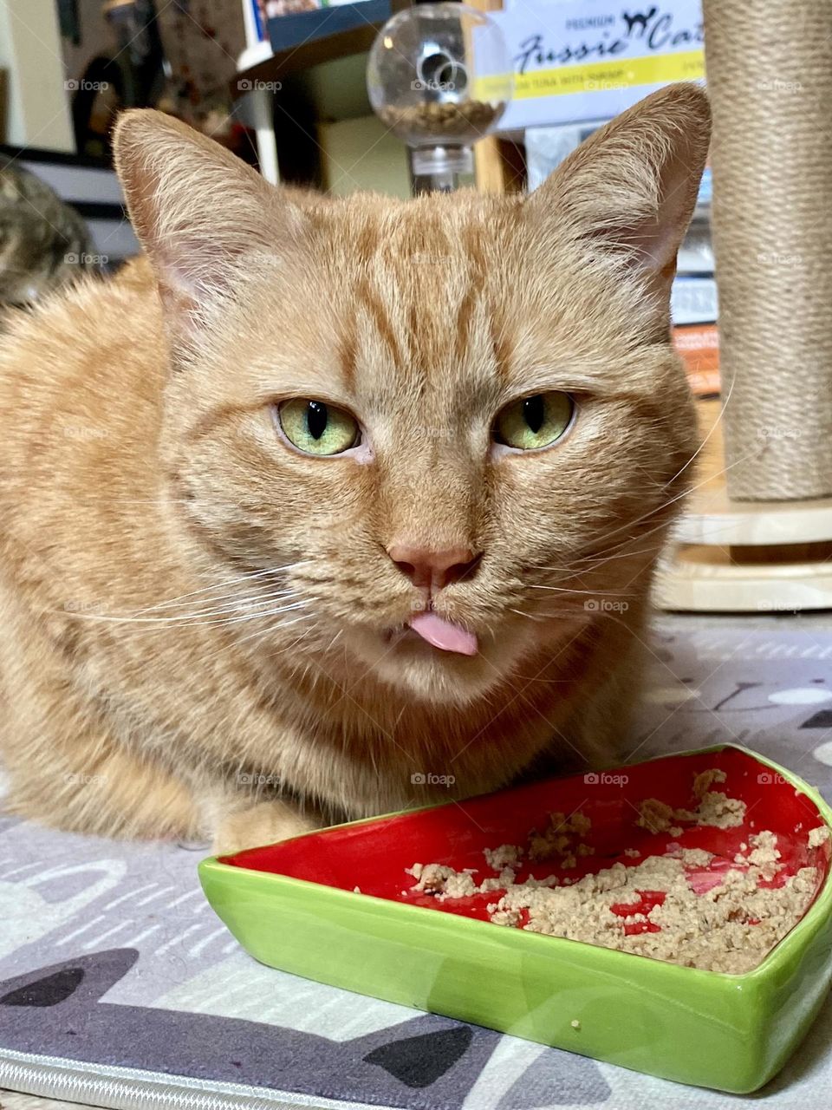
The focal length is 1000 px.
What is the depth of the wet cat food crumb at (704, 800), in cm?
24.1
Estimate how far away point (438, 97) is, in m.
0.587
